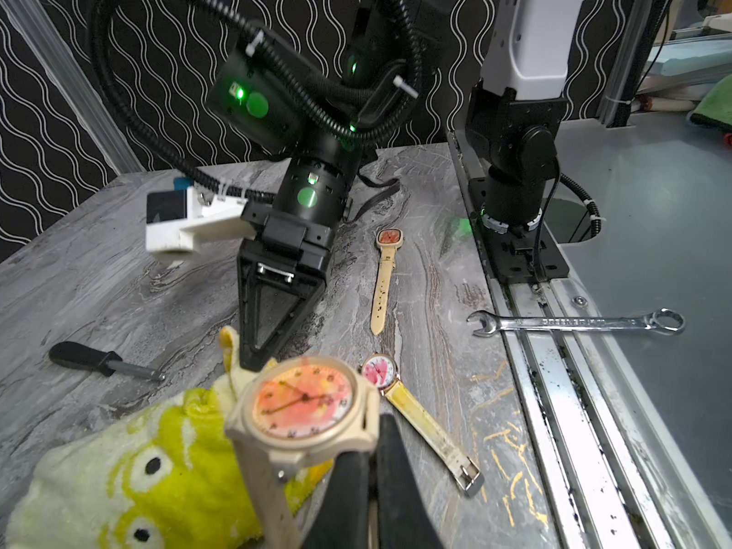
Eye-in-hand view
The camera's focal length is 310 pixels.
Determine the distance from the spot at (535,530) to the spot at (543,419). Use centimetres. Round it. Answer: about 7 cm
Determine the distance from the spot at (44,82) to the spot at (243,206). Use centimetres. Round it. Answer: about 69 cm
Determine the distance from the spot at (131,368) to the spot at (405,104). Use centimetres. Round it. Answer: about 34 cm
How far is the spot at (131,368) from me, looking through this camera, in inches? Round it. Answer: about 12 in
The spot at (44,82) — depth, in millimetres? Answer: about 588 mm
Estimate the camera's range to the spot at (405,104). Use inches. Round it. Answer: about 9 in
